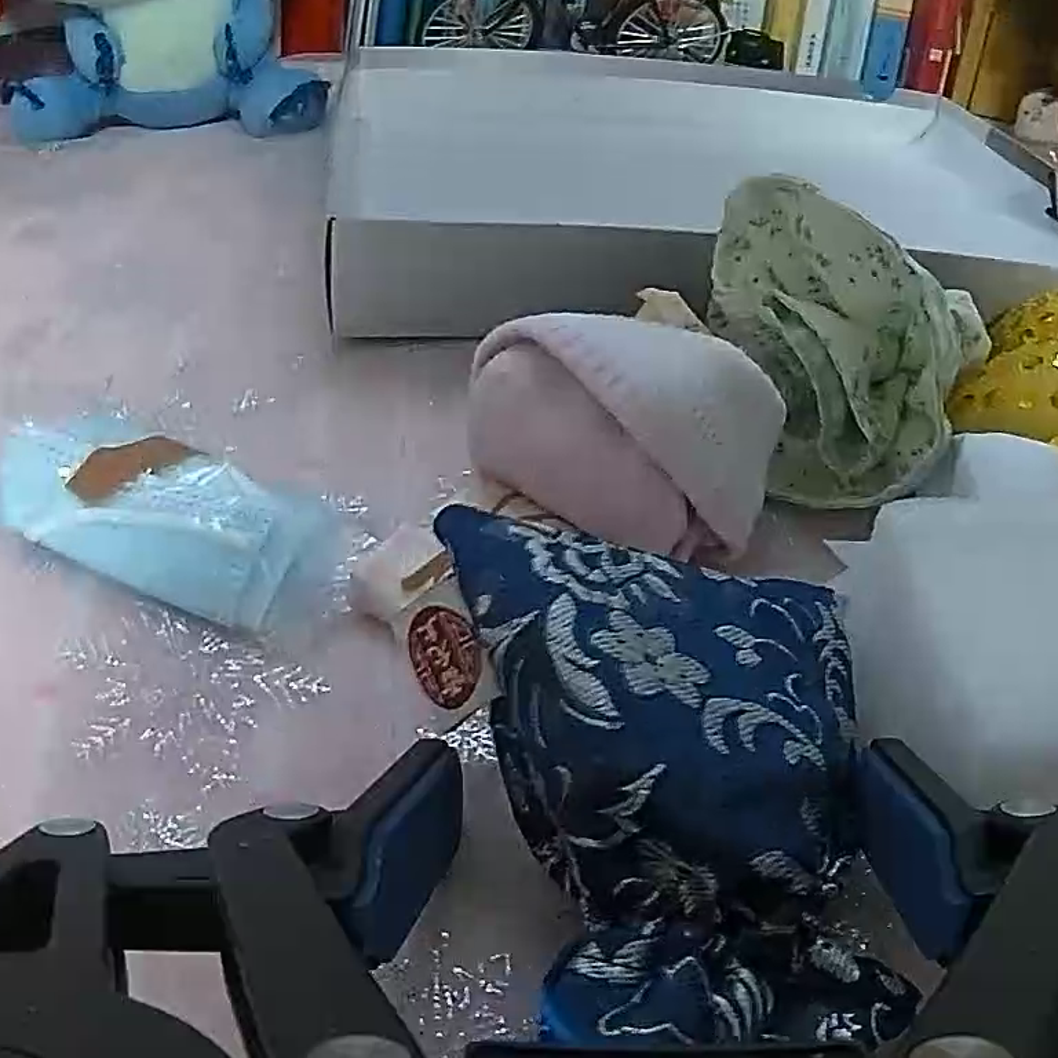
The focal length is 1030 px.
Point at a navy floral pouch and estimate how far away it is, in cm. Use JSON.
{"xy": [674, 723], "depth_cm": 13.4}
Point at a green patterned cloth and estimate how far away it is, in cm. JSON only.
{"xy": [839, 338], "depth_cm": 22.5}
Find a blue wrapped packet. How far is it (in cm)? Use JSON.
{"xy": [164, 510], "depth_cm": 19.0}
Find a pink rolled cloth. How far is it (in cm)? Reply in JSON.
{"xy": [619, 434], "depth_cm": 20.2}
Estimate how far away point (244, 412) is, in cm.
24.0
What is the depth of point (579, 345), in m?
0.21
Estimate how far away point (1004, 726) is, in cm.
13.0
